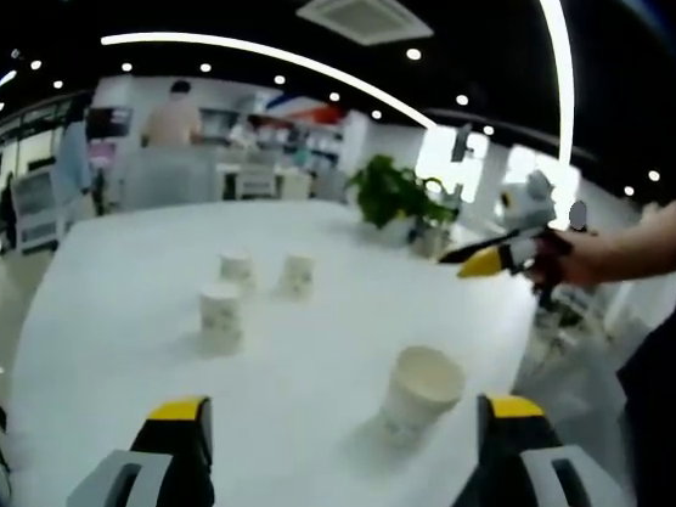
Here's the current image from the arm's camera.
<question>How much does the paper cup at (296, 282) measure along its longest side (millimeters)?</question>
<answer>77 mm</answer>
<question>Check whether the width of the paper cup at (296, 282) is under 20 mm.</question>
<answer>no</answer>
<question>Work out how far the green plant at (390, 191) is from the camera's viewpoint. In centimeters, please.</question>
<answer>74.6 cm</answer>
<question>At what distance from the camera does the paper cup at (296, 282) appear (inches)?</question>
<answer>17.1 in</answer>
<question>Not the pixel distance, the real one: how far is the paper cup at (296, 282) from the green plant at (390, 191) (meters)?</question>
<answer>0.485 m</answer>
